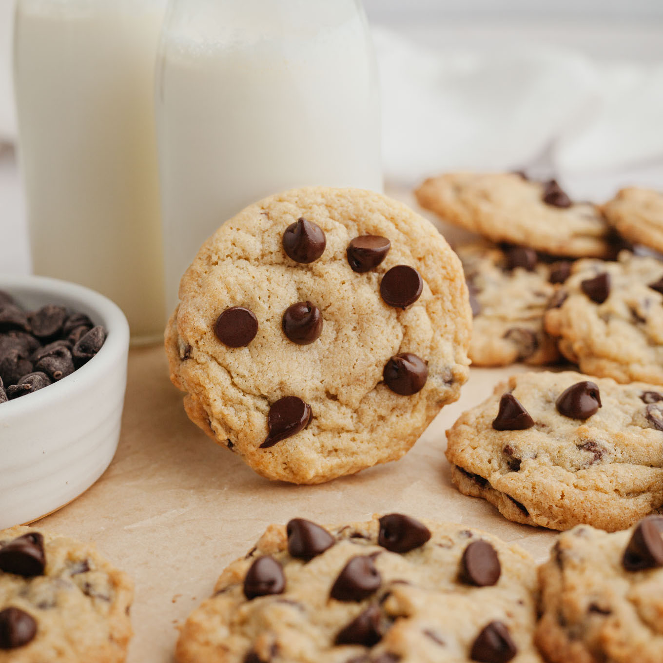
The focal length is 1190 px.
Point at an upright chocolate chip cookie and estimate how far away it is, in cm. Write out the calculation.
Pixel: (320, 333)
Endpoints: (187, 410), (452, 254)
Apparent size = √((452 - 187)² + (410 - 254)²) = 308 px
Real size ≈ 7.7 cm
Depth = focal length · real size / apparent size = 1190 · 7.7 / 308 = 29.8 cm
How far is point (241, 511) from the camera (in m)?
0.294
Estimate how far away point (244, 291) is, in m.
0.299
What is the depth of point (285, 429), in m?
0.291
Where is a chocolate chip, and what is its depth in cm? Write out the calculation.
Pixel: (286, 419)
Endpoints: (260, 447), (303, 401)
Apparent size = √((303 - 260)² + (447 - 401)²) = 63 px
Real size ≈ 1.5 cm
Depth = focal length · real size / apparent size = 1190 · 1.5 / 63 = 28.3 cm
